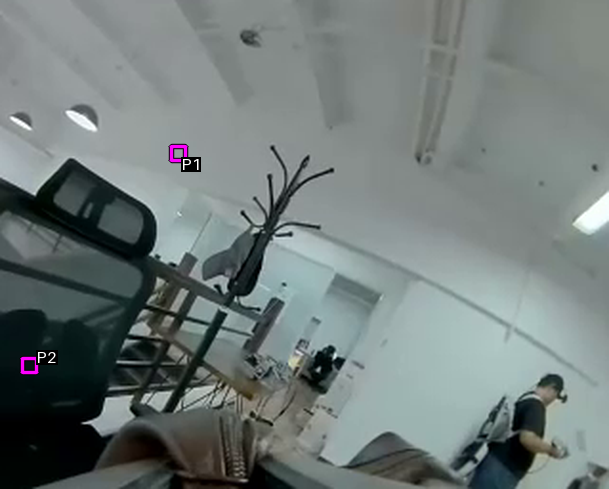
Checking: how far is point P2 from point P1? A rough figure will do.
4.1 m
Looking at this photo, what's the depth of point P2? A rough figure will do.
0.4 m
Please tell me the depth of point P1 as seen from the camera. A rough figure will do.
4.0 m
